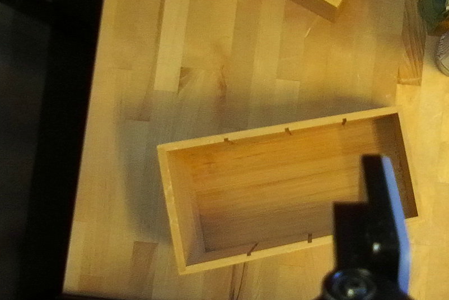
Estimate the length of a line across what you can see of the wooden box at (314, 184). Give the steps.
True size: about 26.2 cm
Endpoints: (167, 210), (408, 168)
Size in the image = sqrt((408 - 167)^2 + (210 - 168)^2) = 245 px
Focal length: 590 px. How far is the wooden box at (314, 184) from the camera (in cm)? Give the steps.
Depth = focal length * true size / size in the image = 590 * 26.2 / 245 = 63.1 cm
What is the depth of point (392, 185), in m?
0.131
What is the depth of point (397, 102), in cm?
68.4
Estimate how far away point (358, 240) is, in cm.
12.4
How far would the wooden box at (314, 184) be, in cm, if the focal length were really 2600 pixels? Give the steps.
Depth = focal length * true size / size in the image = 2600 * 26.2 / 245 = 278.0 cm
